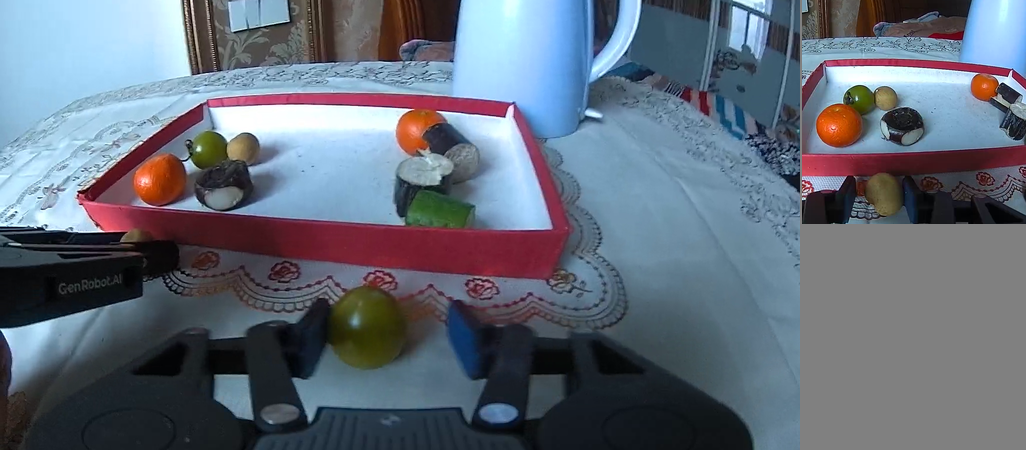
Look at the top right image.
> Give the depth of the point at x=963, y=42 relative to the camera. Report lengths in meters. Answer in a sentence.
Relative to the camera, the point at x=963, y=42 sits at a depth of 0.437 m.
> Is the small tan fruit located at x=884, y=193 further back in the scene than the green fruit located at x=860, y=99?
Nope
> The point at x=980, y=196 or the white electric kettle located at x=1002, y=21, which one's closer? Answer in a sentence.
Between the point at x=980, y=196 and the white electric kettle located at x=1002, y=21, the nearer to the camera turns out to be the point at x=980, y=196.
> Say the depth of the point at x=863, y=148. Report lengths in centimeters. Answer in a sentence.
The distance from the camera to the point at x=863, y=148 is 20.2 cm.
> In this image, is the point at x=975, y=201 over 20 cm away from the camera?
Nope
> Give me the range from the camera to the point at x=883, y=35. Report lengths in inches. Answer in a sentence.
The camera sees the point at x=883, y=35 at a depth of 43.6 in.
